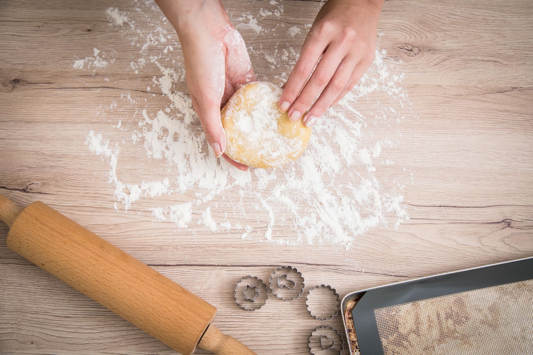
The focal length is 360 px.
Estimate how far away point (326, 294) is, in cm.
41.8
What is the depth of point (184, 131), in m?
0.441
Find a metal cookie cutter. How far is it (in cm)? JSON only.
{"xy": [286, 283], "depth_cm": 42.1}
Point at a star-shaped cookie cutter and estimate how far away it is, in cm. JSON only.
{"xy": [250, 293], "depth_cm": 41.5}
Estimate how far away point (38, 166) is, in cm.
43.1
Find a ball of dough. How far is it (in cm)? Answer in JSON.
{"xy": [261, 128], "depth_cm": 38.2}
